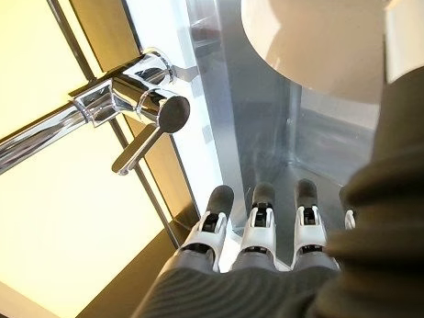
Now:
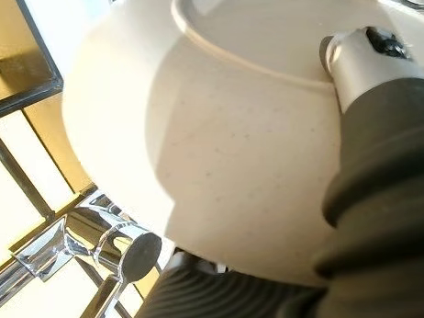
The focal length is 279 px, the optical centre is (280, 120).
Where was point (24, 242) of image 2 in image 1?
[80, 91]
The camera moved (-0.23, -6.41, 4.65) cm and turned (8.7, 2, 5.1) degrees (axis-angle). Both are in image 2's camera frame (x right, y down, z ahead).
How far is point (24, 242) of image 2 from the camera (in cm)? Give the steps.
Same point in image 1: (80, 91)
Lens distortion: small
Corrected for the turn = (80, 91) rotated by (-8.7, -2, -5.1) degrees = (65, 152)
Shift in y = 152 - 242 = -90 px
Pixels from centre = 152 - 120 = 32 px
Depth = (focal length * move down - pixels from centre * move ahead) / shift = (279 * (-6.41) - 32 * 4.65) / (-90) = (-1788.39 - 148.8) / (-90) = -1937.19 / (-90) = 21.5 cm
